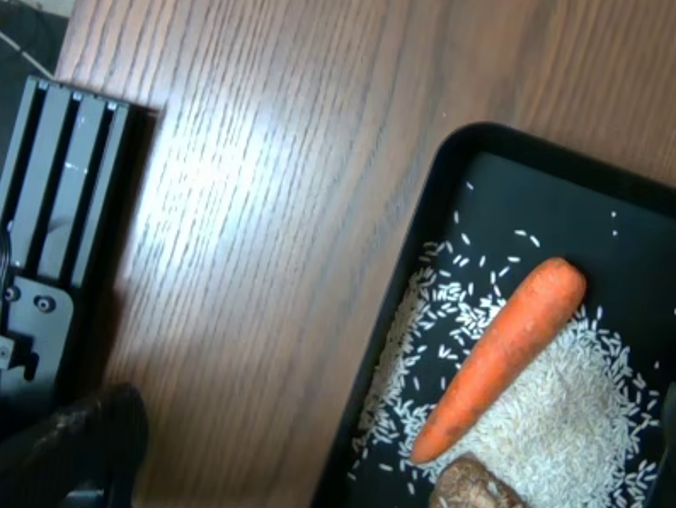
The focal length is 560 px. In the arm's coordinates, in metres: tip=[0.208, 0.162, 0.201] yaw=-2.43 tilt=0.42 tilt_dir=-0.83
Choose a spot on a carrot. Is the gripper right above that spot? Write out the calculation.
Carrot: at (496, 358)
Spot straight below the gripper: (409, 264)
Offset right in the image ≈ 0.046 m
Offset up in the image ≈ -0.046 m
Image right, in the arm's axes = (cos(yaw), sin(yaw)) = (cos(-2.43), sin(-2.43)) = (-0.757, -0.653)
Image up, in the arm's axes = (-sin(yaw), cos(yaw)) = (0.653, -0.757)
Move = offset right × image right + offset up × image up = 0.046 × (-0.757, -0.653) + (-0.046) × (0.653, -0.757) = (-0.065, 0.005) m
Goal = tip + move = (0.208, 0.162) + (-0.065, 0.005) = (0.143, 0.167) m
Length of the move = √((-0.065)² + 0.005²) = 0.065 m
Lined up (within 0.02 m)? 0.065 ≥ 0.02, so no
